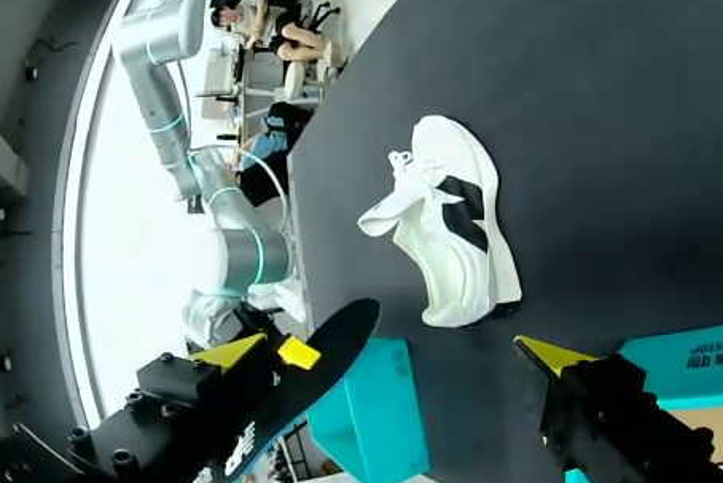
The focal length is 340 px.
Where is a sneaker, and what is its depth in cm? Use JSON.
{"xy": [438, 208], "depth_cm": 39.1}
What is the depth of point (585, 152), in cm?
31.3
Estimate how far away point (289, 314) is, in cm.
309.4
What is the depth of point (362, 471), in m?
0.564
